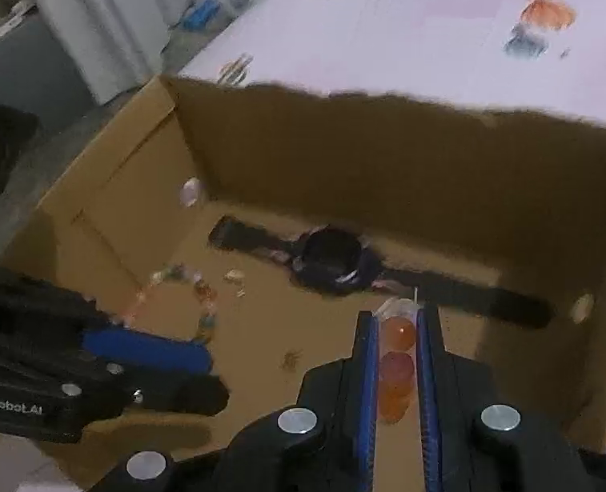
Question: Find the depth of the spot at pixel 503,185. In millimeters, please. Format: JSON
Answer: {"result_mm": 238}

Question: Find the depth of the spot at pixel 288,142. In millimeters, please. Format: JSON
Answer: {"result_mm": 298}

Question: Find the depth of the spot at pixel 22,136. In millimeters, please. Format: JSON
Answer: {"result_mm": 176}

Question: Find the depth of the spot at pixel 339,96. In millimeters, please. Format: JSON
Answer: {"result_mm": 251}

Question: Find the depth of the spot at pixel 603,356. In millimeters, please. Format: JSON
Answer: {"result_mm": 151}

